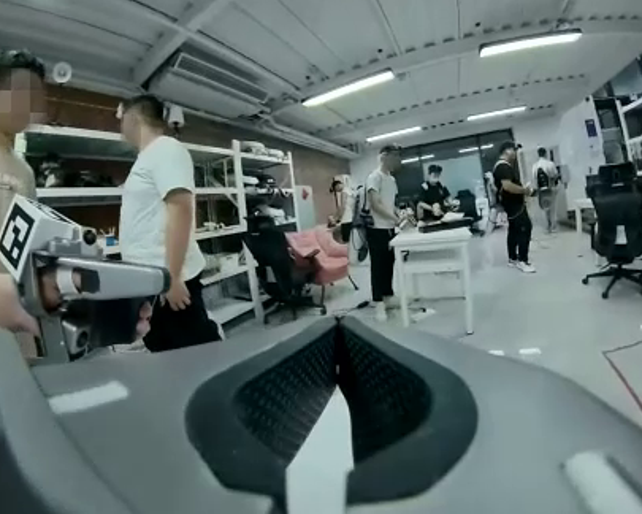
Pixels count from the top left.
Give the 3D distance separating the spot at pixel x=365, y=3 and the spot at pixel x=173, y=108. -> approx. 256 centimeters
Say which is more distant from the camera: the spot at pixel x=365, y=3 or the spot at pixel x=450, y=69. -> the spot at pixel x=450, y=69
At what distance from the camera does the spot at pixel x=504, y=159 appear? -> approx. 297 centimeters
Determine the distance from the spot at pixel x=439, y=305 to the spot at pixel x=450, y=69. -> approx. 403 centimeters
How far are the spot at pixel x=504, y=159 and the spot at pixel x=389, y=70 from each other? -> approx. 233 centimeters
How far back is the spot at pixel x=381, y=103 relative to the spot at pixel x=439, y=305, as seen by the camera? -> approx. 173 centimeters
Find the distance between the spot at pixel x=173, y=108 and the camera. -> approx. 227 centimeters
